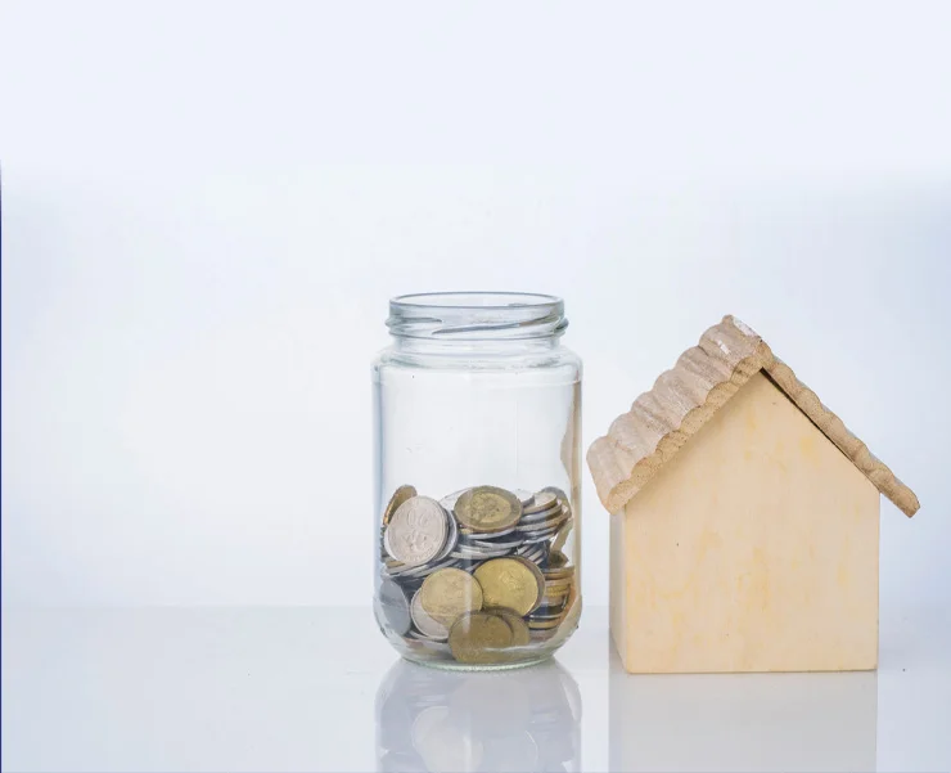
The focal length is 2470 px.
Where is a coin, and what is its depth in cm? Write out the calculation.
Position in the image: (417, 531)
Edges: (397, 560), (435, 500)
Span in pixels = √((435 − 397)² + (560 − 500)²) = 71 px
Physical span ≈ 2.4 cm
Depth = focal length × physical span / span in pixels = 2470 × 2.4 / 71 = 83.5 cm
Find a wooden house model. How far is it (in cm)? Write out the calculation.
Position in the image: (742, 520)
Edges: (703, 335), (775, 669)
Span in pixels = √((775 − 703)² + (669 − 335)²) = 342 px
Physical span ≈ 11.8 cm
Depth = focal length × physical span / span in pixels = 2470 × 11.8 / 342 = 85.2 cm
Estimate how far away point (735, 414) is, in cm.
84.6
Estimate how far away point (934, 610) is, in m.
0.95
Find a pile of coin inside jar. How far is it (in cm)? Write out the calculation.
Position in the image: (478, 571)
Edges: (383, 569), (573, 576)
Span in pixels = √((573 − 383)² + (576 − 569)²) = 190 px
Physical span ≈ 6.5 cm
Depth = focal length × physical span / span in pixels = 2470 × 6.5 / 190 = 84.5 cm
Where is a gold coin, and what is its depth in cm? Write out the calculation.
Position in the image: (510, 584)
Edges: (476, 570), (540, 597)
Span in pixels = √((540 − 476)² + (597 − 570)²) = 69 px
Physical span ≈ 2.4 cm
Depth = focal length × physical span / span in pixels = 2470 × 2.4 / 69 = 85.9 cm
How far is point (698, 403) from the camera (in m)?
0.83
